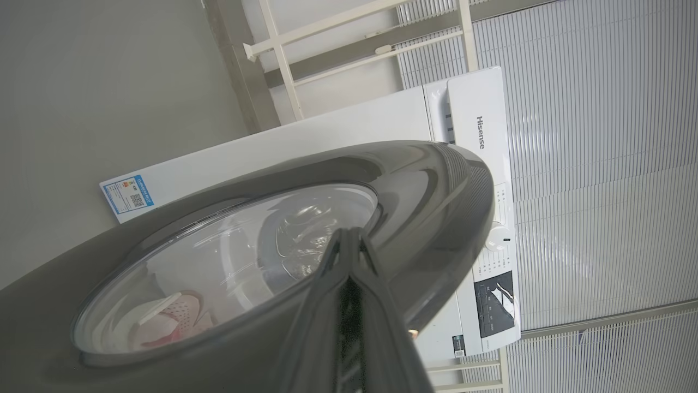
- Could you estimate how far the surface at x=55, y=146 is from the camera, in centimeters? No need to be exact. Leave out the unit.
= 47
